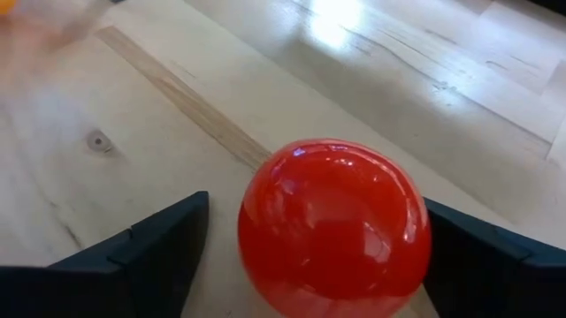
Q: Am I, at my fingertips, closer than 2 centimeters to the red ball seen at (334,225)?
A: No.
